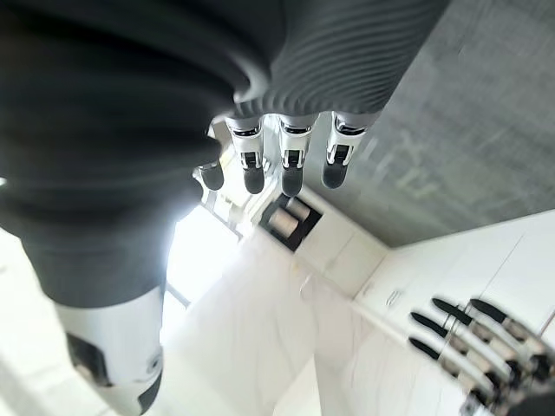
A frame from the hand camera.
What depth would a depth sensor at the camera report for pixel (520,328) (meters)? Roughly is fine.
Approx. 0.20 metres
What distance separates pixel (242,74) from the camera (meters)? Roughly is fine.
Approx. 0.06 metres
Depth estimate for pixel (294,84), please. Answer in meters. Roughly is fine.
Approx. 0.09 metres
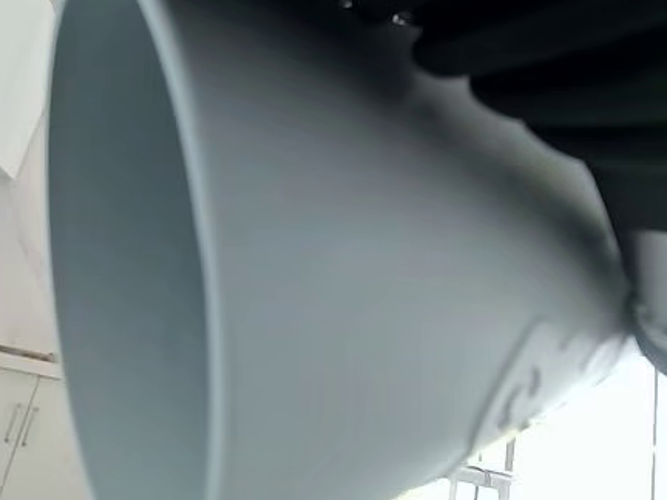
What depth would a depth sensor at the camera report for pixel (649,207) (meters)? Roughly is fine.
Approx. 0.07 metres
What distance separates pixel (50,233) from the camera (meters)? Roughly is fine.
Approx. 0.10 metres
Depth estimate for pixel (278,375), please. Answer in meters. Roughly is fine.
Approx. 0.06 metres
